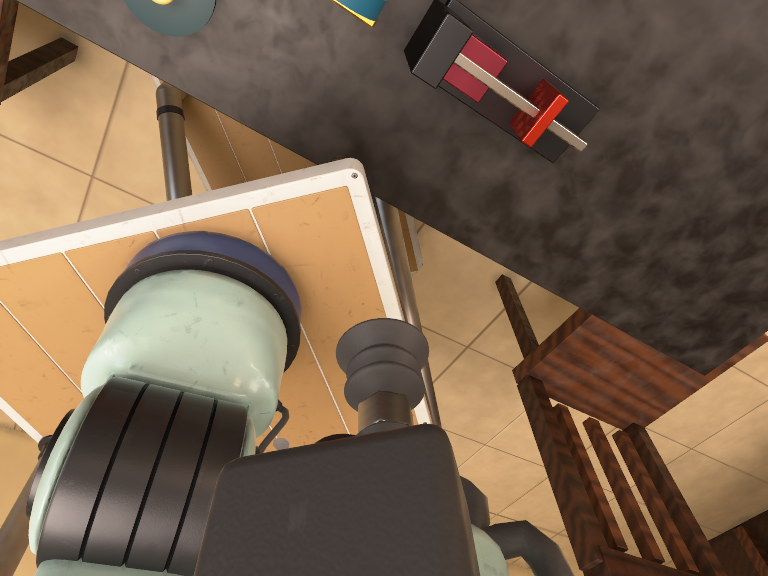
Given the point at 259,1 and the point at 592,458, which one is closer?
the point at 259,1

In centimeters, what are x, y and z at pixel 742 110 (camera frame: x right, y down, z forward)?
(44.0, -21.8, 61.7)

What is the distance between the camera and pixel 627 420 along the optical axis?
148.9 centimetres

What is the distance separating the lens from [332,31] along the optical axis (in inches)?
21.34

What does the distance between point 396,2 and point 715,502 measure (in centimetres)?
315.3

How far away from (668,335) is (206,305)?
770 mm

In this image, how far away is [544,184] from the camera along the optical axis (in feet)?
2.181

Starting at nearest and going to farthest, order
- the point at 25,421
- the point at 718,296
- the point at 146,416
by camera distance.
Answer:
the point at 146,416
the point at 25,421
the point at 718,296

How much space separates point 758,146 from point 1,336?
90.8 centimetres

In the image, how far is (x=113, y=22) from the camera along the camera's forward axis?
52.7 centimetres

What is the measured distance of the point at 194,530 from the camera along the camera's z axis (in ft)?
0.966

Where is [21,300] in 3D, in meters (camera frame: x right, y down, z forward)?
(-0.345, 0.012, 0.479)

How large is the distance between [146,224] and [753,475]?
313.5cm

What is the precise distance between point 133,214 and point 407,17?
0.346 meters

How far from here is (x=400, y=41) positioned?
1.809 feet

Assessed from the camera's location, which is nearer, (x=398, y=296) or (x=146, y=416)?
(x=146, y=416)

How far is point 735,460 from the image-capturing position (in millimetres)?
2461

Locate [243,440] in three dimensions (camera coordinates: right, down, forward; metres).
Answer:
(-0.091, 0.099, 0.327)

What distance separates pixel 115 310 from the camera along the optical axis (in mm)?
399

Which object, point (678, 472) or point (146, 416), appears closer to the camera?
point (146, 416)

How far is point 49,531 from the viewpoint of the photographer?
0.275 metres

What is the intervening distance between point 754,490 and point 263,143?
3005 millimetres

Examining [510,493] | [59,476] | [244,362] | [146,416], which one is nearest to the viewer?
[59,476]
